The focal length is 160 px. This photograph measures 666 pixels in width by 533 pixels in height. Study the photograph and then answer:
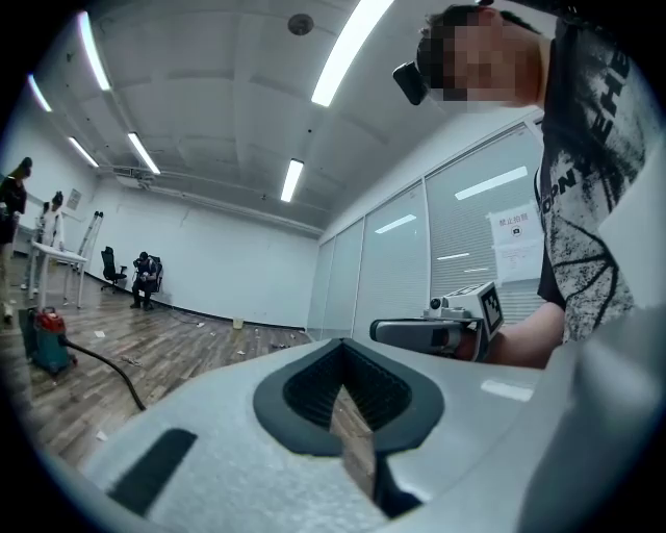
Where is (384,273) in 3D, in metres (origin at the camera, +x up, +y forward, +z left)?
(-0.089, 1.745, -0.524)

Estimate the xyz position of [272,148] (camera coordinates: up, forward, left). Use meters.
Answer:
(2.390, 2.632, 1.349)

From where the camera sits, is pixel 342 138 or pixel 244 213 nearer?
pixel 342 138

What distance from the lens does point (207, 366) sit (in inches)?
51.64

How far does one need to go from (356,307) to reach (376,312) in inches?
16.62

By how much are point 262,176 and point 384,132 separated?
296.5 centimetres

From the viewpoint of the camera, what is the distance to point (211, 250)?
3.218m

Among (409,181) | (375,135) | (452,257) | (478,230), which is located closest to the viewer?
(478,230)

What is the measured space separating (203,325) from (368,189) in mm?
4012

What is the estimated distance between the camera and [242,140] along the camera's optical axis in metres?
2.391

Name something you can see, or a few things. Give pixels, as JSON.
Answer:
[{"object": "vacuum cleaner", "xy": [47, 338]}]

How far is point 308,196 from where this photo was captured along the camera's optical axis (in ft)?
13.013

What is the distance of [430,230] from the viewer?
4.199ft

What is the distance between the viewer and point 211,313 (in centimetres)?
305.7

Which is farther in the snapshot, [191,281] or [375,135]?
[191,281]

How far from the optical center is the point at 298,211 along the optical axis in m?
4.027

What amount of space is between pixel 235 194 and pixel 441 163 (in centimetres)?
425.2

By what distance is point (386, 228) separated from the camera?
1871 mm
